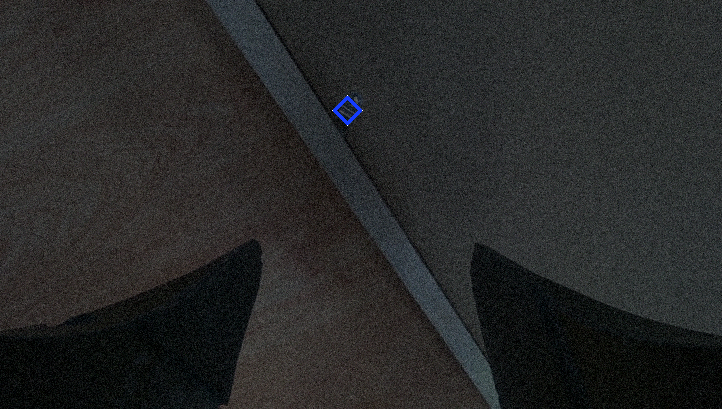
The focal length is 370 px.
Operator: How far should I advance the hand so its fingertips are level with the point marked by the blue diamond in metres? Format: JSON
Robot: {"result_m": 0.088}
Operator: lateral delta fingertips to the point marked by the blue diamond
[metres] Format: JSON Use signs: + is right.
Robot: {"right_m": -0.010}
